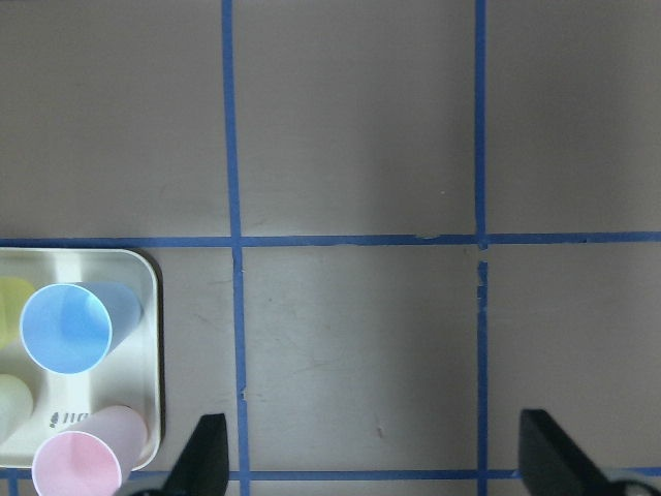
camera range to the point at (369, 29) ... 0.458 meters.
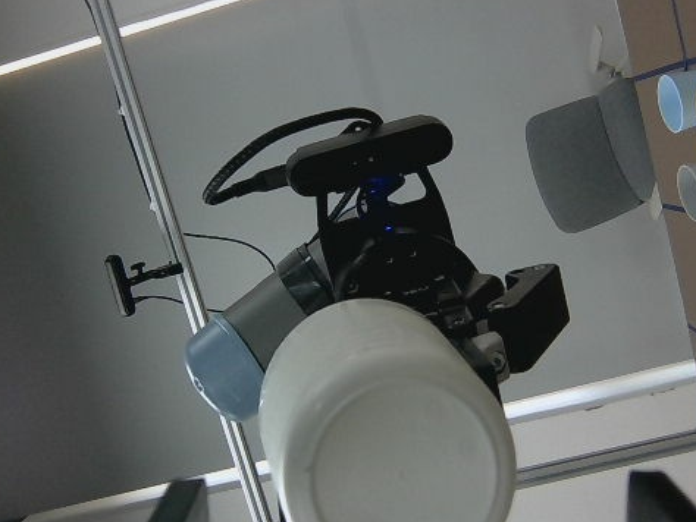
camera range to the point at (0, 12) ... 2.526 meters.
